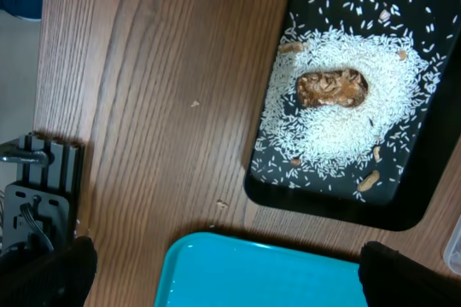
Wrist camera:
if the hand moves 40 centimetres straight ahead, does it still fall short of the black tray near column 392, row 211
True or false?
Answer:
false
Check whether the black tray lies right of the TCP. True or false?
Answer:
true
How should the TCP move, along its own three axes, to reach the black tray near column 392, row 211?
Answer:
right 18.2 centimetres, down 12.0 centimetres, forward 17.7 centimetres
